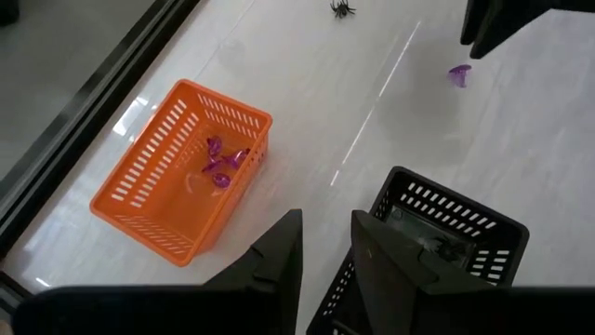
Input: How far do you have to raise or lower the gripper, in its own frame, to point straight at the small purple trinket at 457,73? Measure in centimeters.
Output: It's 4.3 cm up.
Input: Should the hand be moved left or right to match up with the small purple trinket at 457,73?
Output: My answer: right.
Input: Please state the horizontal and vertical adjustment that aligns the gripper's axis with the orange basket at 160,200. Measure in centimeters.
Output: The gripper should go 16.0 cm left and 8.5 cm down.
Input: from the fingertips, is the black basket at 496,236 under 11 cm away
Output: no
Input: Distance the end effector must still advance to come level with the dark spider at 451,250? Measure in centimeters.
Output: Around 13.6 cm to go.
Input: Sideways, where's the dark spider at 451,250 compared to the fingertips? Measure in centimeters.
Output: Around 12.8 cm right.
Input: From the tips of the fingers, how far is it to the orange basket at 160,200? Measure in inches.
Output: I'd put it at 10.5 in.
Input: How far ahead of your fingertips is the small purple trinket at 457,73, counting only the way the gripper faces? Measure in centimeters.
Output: 25.6 cm or so.
